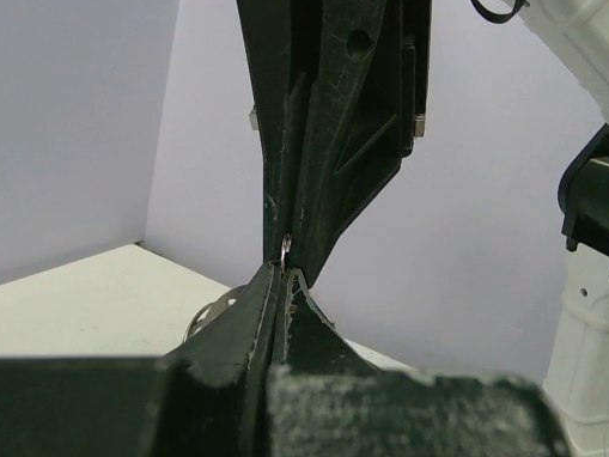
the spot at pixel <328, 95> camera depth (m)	0.152
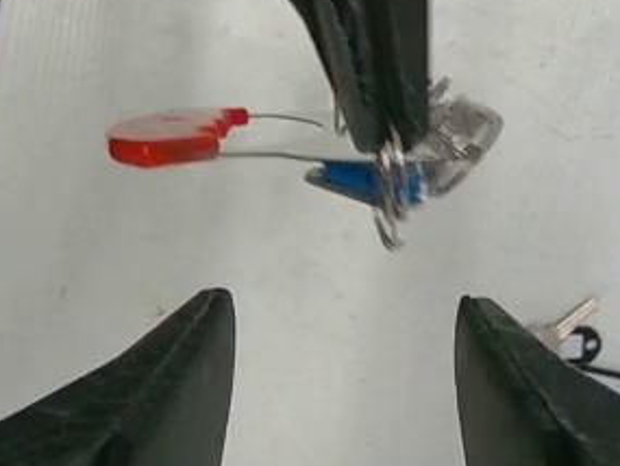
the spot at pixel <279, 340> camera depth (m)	0.466
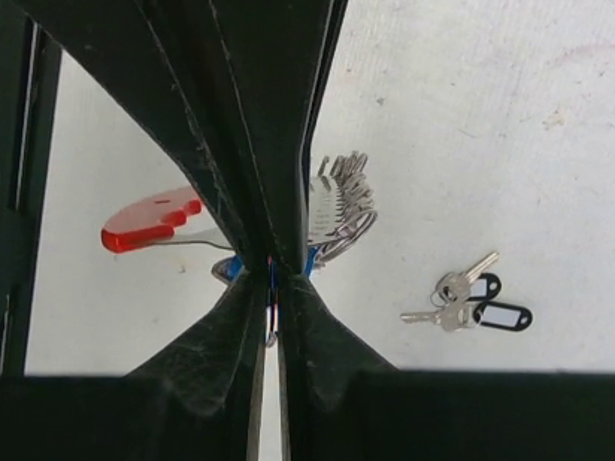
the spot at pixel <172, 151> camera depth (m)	0.100
